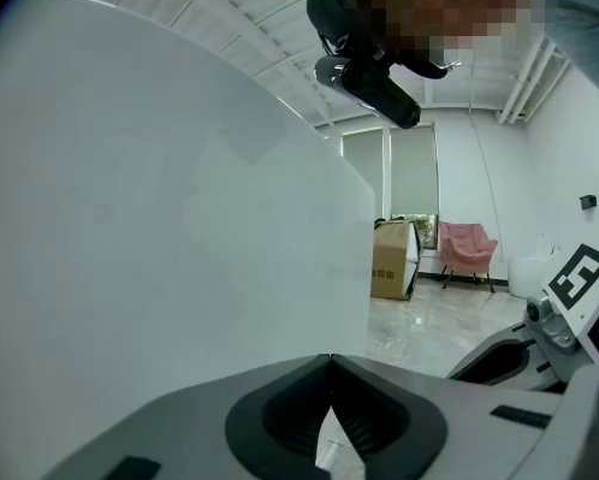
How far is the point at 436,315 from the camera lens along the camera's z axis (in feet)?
2.990

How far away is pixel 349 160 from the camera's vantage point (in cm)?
303.0

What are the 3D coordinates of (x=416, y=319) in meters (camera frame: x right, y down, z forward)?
(0.701, 0.471, 0.889)

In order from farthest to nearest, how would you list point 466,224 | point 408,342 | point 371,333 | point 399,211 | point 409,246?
point 399,211 > point 466,224 > point 409,246 > point 371,333 > point 408,342

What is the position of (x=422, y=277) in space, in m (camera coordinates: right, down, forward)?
(1.763, 0.510, 2.211)

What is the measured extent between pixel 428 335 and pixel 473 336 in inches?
10.11

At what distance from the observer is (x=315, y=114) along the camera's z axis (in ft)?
9.792

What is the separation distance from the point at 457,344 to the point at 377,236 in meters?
0.942

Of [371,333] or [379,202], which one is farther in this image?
[379,202]

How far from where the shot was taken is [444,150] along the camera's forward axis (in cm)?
211.3

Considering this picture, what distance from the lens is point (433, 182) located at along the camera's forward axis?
2.256m

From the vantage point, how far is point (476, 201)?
185.4 cm

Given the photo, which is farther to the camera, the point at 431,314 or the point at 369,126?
the point at 369,126

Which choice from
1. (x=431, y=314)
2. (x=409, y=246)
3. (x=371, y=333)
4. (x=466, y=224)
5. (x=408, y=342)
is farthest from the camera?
(x=466, y=224)

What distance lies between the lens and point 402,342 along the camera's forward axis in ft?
2.180

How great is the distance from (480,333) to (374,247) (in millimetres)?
920

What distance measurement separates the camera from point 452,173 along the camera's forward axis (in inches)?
80.90

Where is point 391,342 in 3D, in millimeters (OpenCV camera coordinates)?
(412, 462, 678)

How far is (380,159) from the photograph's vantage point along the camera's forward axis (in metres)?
2.721

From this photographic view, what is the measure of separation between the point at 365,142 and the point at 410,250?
244.8 cm

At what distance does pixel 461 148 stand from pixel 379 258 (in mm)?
2414

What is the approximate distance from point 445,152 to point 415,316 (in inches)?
102.84

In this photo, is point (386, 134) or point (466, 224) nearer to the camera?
point (466, 224)
